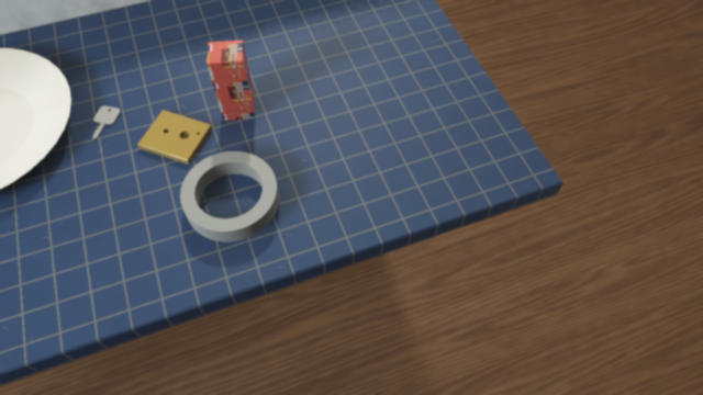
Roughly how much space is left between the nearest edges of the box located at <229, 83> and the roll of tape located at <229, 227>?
6.8 cm
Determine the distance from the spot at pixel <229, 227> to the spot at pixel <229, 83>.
17.6 cm
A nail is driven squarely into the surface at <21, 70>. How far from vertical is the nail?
23°
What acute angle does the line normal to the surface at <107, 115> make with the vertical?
1°
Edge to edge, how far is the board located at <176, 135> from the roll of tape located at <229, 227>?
2.4 cm
